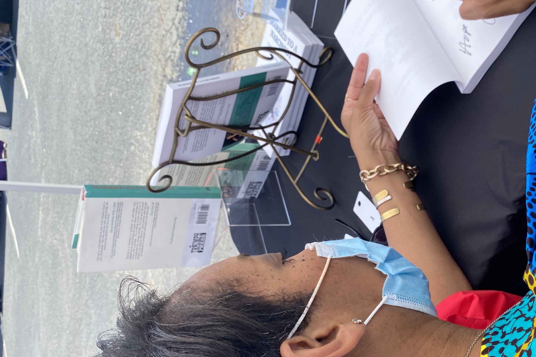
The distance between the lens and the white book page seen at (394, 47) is 653 mm.
